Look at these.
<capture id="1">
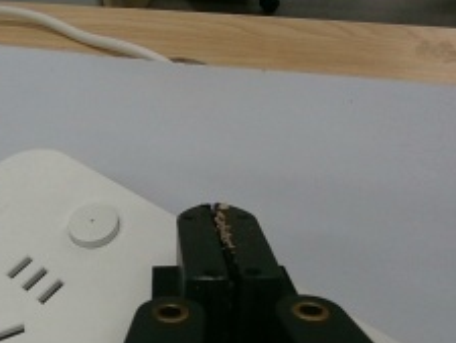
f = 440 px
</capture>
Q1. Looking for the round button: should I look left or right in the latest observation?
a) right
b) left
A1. b) left

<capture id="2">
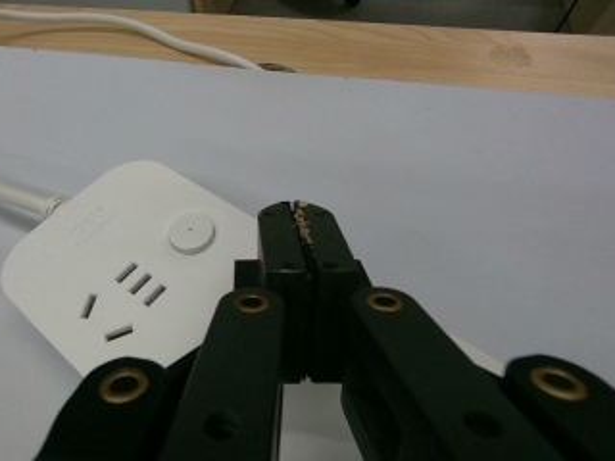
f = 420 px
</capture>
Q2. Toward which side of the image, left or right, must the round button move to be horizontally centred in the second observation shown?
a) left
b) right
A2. b) right

